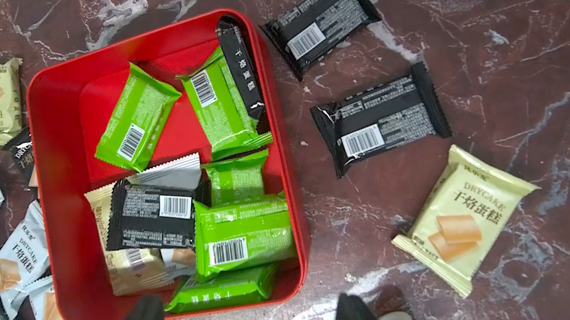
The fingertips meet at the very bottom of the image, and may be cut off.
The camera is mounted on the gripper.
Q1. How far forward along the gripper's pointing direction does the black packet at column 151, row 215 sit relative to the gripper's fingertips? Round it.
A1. 14 cm along the approach axis.

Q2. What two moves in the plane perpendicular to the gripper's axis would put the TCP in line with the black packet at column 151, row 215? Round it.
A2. The in-plane displacement from the gripper axis to the black packet at column 151, row 215 amounts to 8 cm to the left and 9 cm down.

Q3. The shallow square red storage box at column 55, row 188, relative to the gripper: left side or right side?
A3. Left.

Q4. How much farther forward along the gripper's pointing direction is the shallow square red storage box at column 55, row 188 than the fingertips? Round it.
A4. I'd say 15 cm.

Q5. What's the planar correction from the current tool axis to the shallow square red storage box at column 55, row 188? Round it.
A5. Shift 15 cm to the left and 8 cm down.

